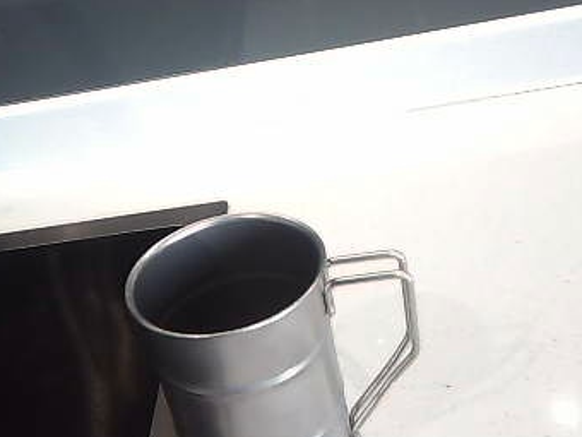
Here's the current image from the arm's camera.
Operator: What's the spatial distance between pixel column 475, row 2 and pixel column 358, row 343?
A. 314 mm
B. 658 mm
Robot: A
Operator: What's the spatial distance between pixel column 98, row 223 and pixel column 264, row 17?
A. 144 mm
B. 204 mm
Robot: B
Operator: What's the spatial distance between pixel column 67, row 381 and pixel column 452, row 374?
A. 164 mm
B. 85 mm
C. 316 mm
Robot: C
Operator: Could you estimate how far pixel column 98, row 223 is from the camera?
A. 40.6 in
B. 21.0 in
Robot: B
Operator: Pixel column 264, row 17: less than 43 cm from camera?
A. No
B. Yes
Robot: A
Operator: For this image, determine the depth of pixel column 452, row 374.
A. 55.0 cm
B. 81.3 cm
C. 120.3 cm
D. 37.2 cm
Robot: D
